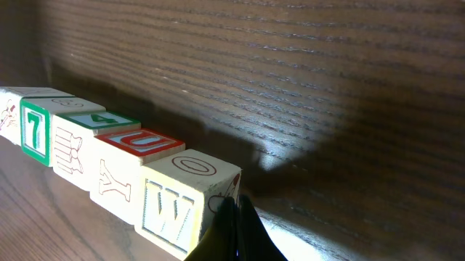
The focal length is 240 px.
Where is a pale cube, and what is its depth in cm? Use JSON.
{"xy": [126, 149], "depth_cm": 9.2}
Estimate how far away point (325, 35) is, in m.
0.080
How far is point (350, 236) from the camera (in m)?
0.086
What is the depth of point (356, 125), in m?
0.080
